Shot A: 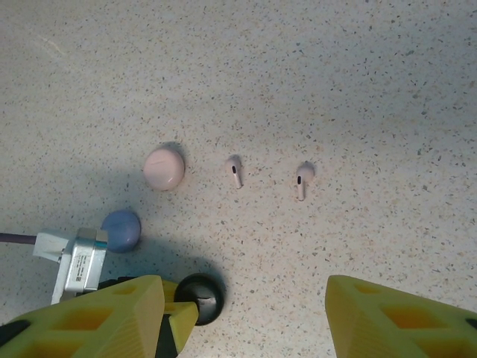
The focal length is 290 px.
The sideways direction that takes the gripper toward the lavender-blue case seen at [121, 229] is left.
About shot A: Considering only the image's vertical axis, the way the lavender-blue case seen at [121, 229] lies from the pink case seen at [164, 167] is down.
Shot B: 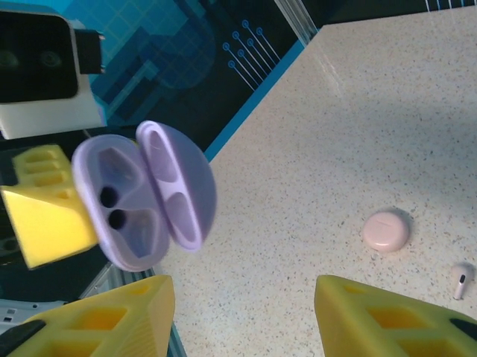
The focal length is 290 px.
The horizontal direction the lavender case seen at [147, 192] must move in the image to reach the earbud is right.
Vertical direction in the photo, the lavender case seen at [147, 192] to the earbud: down.
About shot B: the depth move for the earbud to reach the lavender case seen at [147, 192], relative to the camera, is closer
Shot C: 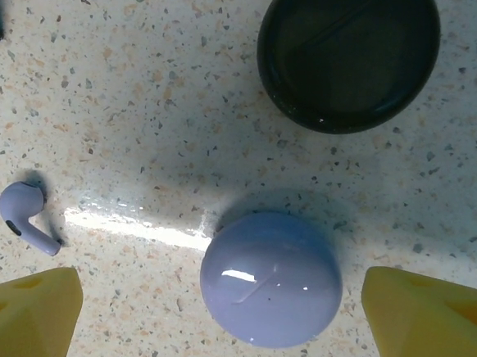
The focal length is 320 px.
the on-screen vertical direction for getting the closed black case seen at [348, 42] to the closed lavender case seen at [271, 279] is down
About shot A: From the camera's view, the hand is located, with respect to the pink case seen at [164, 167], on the right.
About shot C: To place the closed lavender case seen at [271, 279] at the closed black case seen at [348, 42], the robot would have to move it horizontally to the right in the image.
